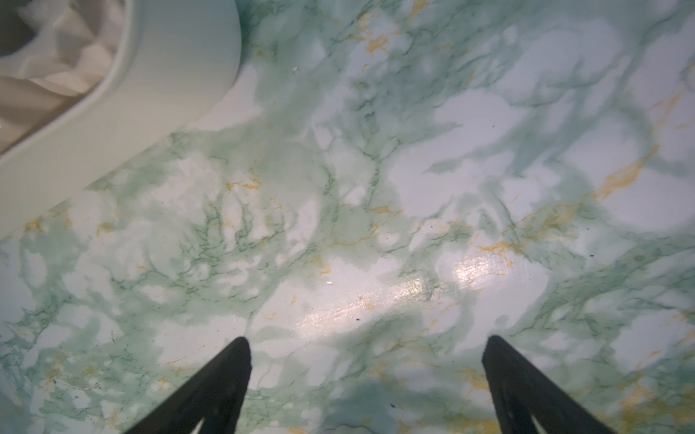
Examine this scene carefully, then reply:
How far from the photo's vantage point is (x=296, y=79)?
154 millimetres

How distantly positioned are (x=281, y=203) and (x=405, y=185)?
8.8 centimetres

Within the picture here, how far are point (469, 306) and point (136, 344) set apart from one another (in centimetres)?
29.5

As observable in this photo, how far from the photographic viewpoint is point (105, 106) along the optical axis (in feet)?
0.326

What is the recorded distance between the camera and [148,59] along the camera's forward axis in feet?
0.310

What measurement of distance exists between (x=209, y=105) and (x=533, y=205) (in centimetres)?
21.4

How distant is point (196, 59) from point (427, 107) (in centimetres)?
12.4

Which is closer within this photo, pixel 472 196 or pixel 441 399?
pixel 472 196

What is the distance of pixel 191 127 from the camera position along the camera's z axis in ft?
0.561

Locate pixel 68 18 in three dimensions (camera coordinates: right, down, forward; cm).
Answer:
(-10.2, -6.4, 8.6)

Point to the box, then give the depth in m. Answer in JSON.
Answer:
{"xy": [169, 75], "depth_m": 0.108}

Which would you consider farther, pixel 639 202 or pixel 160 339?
pixel 160 339

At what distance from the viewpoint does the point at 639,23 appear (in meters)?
0.126

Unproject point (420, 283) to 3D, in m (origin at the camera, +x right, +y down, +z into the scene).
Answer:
(0.045, 0.047, 0.175)

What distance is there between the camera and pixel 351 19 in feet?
0.469

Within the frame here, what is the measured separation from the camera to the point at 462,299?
0.570ft

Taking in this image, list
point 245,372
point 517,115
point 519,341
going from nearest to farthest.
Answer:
1. point 245,372
2. point 517,115
3. point 519,341

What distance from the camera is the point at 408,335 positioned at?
18.6 cm
